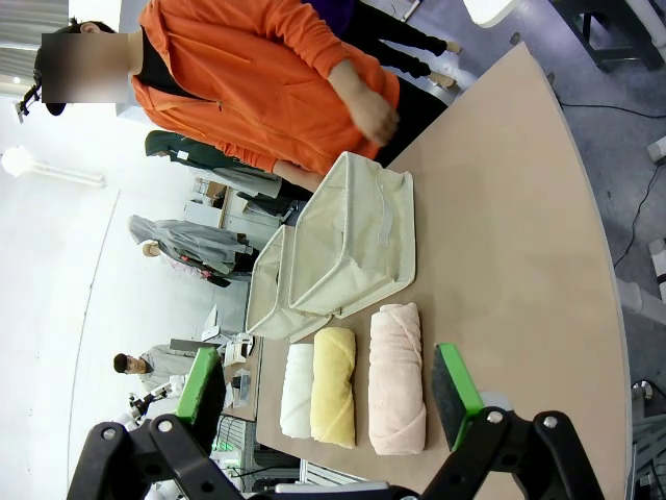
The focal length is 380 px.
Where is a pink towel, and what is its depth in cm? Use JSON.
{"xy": [396, 378], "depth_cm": 48.5}
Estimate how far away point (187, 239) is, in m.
2.620
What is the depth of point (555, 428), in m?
0.083
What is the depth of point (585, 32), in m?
0.973
